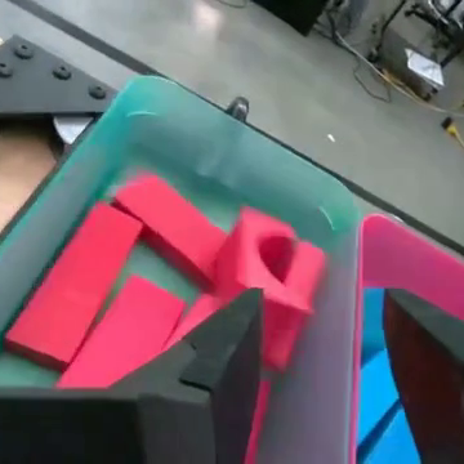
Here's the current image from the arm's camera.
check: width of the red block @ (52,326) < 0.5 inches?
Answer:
No
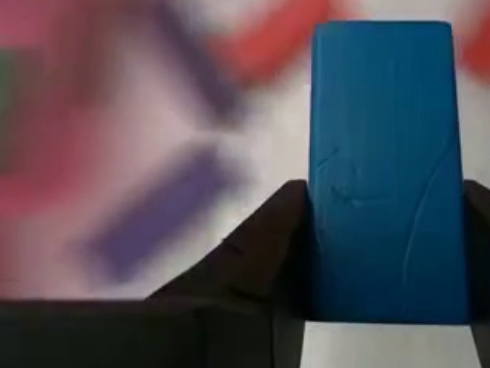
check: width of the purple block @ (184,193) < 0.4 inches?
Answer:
No
